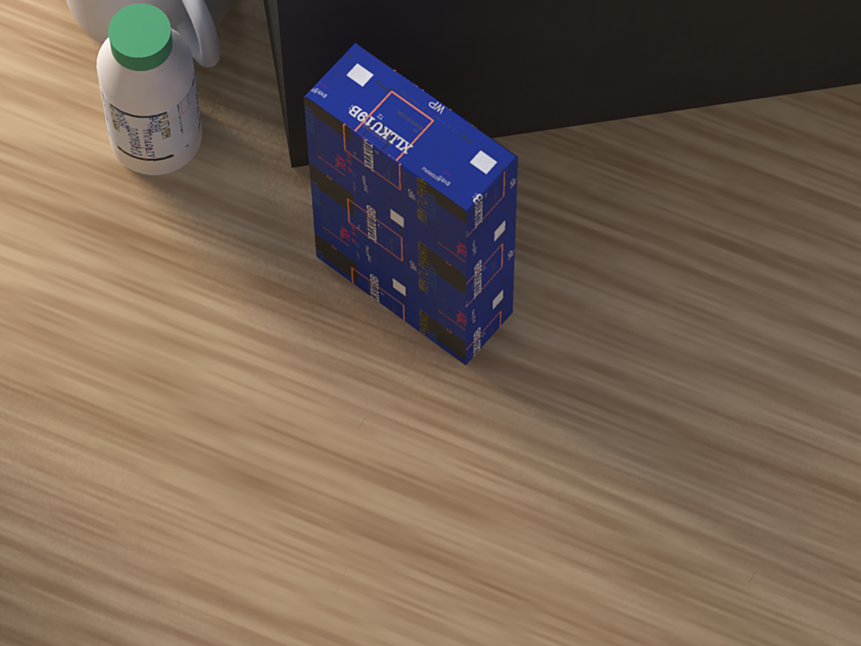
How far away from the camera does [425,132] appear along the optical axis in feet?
5.211

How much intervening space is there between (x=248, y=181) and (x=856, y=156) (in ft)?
1.002

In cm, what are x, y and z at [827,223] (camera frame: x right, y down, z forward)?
(19.8, -4.9, 174.9)

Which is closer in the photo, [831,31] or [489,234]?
[489,234]

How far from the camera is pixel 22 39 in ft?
5.899

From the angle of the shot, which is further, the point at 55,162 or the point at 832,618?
the point at 55,162

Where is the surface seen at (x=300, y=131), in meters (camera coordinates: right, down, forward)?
(-0.064, -0.094, 1.733)

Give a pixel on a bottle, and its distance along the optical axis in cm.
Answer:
(148, 92), 169.5 cm

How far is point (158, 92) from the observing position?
169.6 cm

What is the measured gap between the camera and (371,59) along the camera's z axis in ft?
5.266

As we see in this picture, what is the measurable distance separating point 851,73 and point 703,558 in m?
0.271

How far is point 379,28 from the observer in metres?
1.656

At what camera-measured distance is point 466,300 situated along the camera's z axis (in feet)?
5.417

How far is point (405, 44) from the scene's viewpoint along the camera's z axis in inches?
65.89

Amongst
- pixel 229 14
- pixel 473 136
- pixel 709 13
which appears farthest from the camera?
pixel 229 14

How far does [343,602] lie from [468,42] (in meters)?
0.273

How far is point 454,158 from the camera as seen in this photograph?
158.2cm
